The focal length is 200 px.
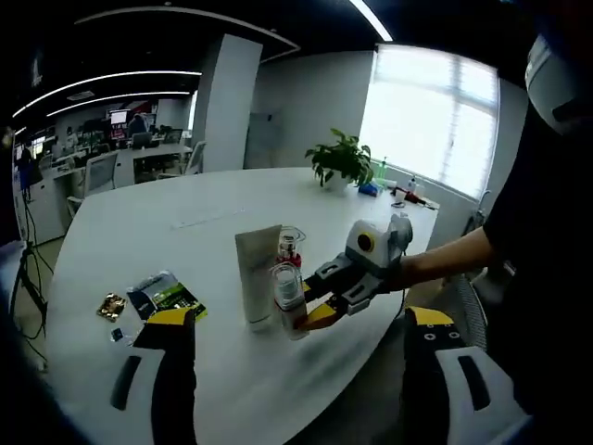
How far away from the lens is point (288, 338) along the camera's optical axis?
0.920 feet

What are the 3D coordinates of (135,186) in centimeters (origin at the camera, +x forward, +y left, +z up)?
(74.7, 86.4, 18.6)

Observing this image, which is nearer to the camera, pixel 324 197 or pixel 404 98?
pixel 324 197

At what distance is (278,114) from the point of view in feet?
10.64

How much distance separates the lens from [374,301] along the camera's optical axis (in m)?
0.38

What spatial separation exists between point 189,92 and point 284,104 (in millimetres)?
4279

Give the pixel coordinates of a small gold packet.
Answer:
[111,306]

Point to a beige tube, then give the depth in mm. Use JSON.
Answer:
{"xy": [257, 268], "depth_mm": 226}

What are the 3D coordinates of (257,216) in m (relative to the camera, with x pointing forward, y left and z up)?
(0.665, 0.149, 0.020)

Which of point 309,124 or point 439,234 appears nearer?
point 439,234

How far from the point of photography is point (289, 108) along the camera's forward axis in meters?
3.06

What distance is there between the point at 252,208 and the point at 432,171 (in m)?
2.21

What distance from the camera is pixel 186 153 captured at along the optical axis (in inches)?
80.68

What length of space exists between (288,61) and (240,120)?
1.59 meters

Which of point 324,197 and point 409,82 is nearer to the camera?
point 324,197

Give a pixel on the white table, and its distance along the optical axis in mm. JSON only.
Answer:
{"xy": [185, 213], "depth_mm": 595}

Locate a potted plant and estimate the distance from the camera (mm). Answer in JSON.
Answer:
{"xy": [340, 159], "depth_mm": 1012}

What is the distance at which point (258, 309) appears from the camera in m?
0.26

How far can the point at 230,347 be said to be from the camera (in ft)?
0.80

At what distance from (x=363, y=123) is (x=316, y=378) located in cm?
277.6

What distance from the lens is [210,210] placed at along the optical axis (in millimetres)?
646
